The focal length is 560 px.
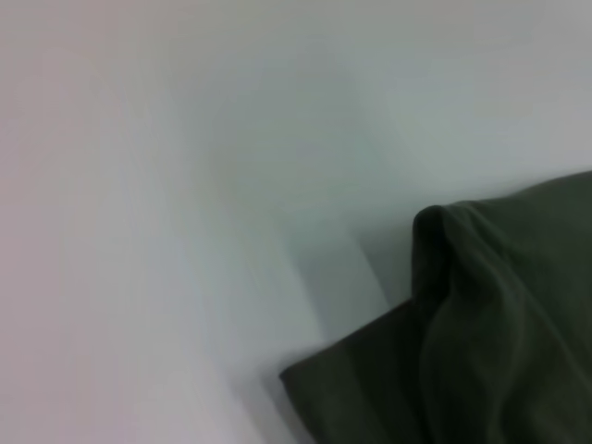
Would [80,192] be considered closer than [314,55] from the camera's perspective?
Yes

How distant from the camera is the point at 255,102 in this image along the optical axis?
27.7 cm

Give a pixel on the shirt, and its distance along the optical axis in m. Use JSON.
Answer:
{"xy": [499, 334], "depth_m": 0.197}

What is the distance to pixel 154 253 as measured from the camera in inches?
8.66

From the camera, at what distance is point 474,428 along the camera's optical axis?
0.619 feet

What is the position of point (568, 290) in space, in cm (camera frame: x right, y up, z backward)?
(11.4, -2.7, -23.4)

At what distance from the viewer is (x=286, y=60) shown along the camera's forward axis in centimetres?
29.9

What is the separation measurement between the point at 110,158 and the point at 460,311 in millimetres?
152

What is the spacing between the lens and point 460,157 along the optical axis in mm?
300

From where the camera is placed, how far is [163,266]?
218mm

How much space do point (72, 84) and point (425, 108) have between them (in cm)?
18.2

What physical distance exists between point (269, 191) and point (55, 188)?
0.088 meters

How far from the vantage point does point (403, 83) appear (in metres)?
0.318

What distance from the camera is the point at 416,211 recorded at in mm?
272

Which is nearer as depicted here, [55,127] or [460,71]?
[55,127]

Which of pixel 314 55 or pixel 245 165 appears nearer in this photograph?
pixel 245 165

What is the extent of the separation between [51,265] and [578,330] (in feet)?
0.668

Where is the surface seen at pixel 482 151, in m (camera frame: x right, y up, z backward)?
(0.104, 0.041, -0.308)
